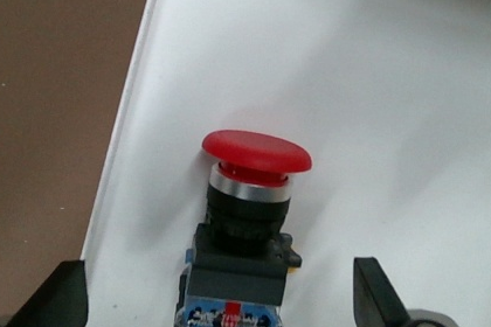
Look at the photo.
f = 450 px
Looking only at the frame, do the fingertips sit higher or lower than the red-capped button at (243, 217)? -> lower
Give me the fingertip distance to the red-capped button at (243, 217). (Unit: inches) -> 1.1 in
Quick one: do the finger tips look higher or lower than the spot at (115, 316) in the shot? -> higher
